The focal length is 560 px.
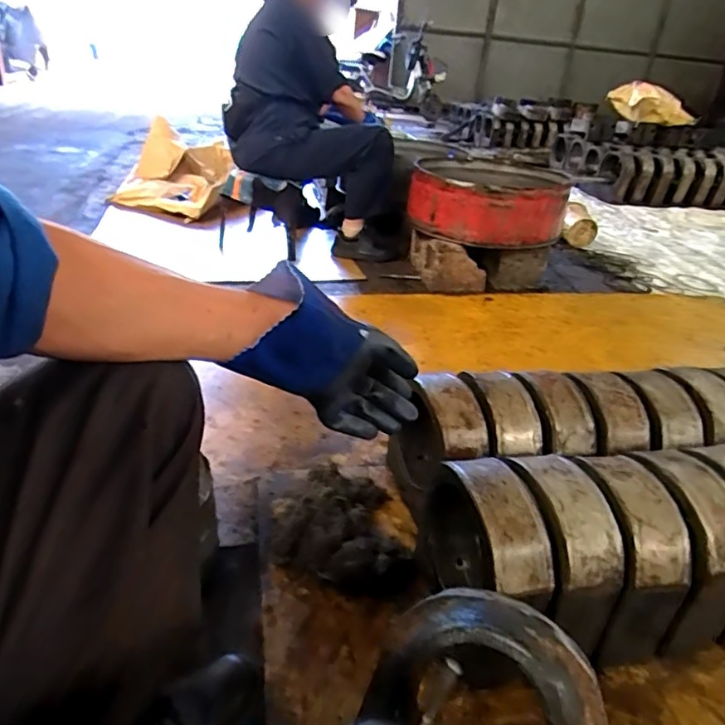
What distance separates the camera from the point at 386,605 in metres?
0.85

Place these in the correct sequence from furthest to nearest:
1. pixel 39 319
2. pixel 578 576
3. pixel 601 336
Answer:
pixel 601 336 → pixel 578 576 → pixel 39 319

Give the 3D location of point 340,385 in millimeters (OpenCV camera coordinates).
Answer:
(-22, 23, 567)

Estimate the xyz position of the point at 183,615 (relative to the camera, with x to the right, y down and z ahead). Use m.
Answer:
(-0.192, 0.271, 0.595)

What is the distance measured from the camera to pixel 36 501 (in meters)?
0.39

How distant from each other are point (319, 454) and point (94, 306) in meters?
0.81

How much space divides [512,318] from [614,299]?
515 millimetres

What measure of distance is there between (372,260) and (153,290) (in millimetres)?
2060

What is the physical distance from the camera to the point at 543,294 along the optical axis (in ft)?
7.00

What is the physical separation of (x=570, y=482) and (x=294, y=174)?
1798 millimetres

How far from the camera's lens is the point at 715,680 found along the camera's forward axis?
2.555 feet

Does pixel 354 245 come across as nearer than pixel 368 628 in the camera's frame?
No

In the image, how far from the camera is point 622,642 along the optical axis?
2.496 feet

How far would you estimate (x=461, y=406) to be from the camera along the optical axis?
0.92m

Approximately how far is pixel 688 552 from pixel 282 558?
0.58 metres

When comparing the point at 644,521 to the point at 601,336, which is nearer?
the point at 644,521

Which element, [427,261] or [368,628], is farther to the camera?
[427,261]

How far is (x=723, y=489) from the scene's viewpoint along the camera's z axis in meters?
0.77

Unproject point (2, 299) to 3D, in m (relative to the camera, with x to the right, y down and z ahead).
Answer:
(-0.233, -0.040, 0.359)

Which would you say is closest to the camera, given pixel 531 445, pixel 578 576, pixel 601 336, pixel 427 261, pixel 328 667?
pixel 578 576

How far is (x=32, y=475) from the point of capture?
1.271 feet

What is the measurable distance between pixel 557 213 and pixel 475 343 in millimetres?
602

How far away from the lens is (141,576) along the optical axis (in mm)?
484
